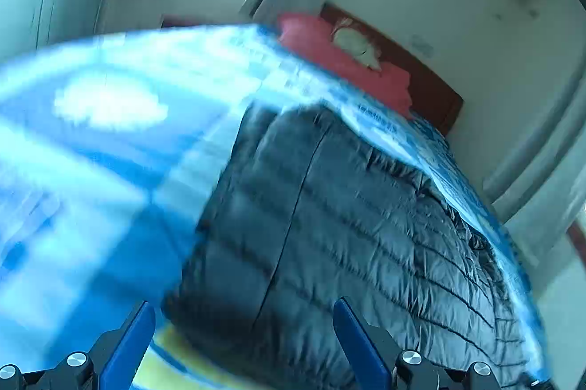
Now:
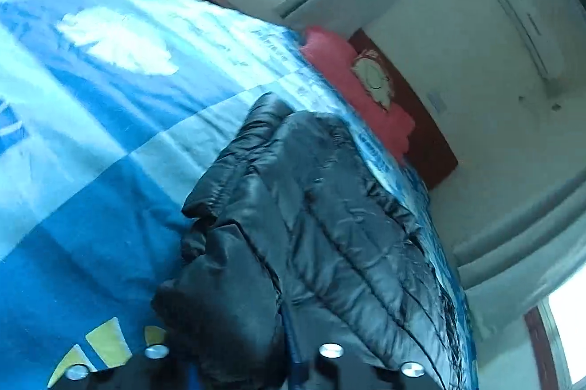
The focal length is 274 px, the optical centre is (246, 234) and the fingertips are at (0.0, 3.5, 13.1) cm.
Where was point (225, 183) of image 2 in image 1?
[221, 201]
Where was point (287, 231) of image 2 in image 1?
[284, 225]
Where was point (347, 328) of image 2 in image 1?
[372, 287]
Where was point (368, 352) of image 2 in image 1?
[395, 306]
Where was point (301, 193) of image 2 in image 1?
[295, 189]
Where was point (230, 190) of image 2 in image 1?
[223, 207]
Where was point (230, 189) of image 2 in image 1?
[223, 206]
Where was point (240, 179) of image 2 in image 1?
[229, 196]
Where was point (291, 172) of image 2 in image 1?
[275, 176]
